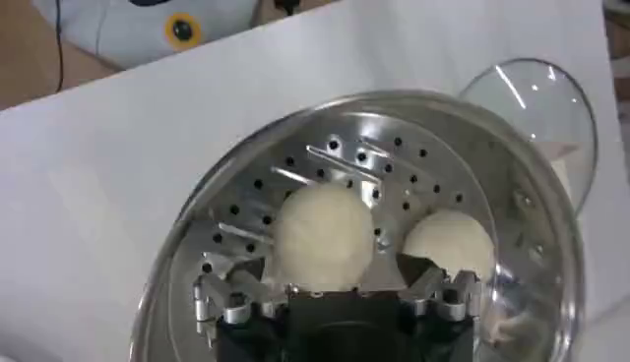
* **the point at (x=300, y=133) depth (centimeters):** 23.2
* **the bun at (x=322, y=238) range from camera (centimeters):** 19.9
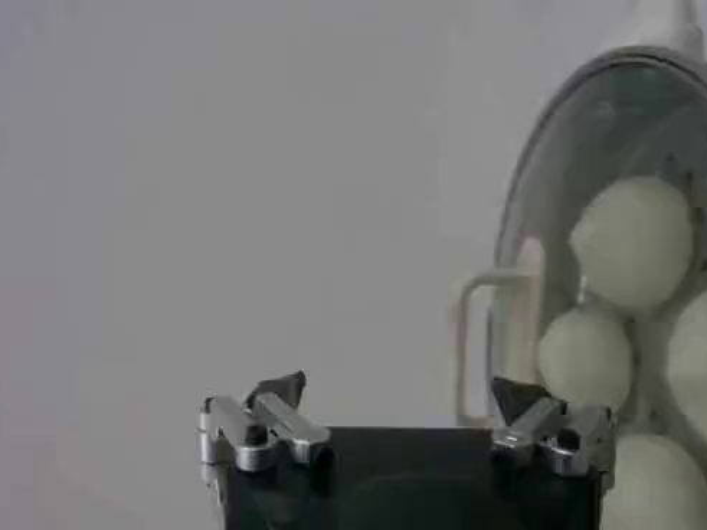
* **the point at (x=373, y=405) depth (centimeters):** 60.8
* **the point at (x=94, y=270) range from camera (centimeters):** 60.4
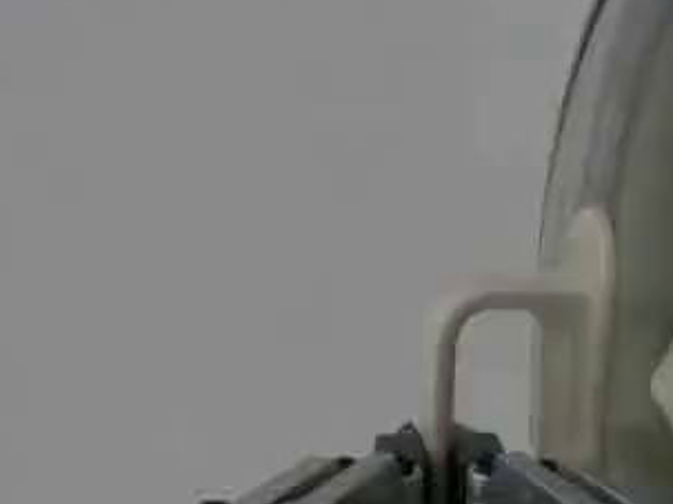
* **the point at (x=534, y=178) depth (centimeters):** 51.2
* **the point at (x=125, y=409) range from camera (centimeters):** 56.3
